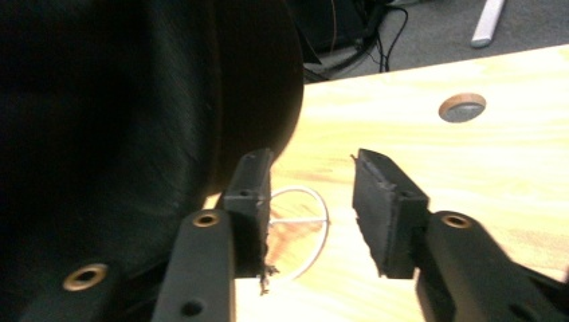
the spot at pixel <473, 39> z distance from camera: 45.8 inches
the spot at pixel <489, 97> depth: 13.5 inches
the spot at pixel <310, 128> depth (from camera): 19.8 inches
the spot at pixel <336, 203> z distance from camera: 15.0 inches
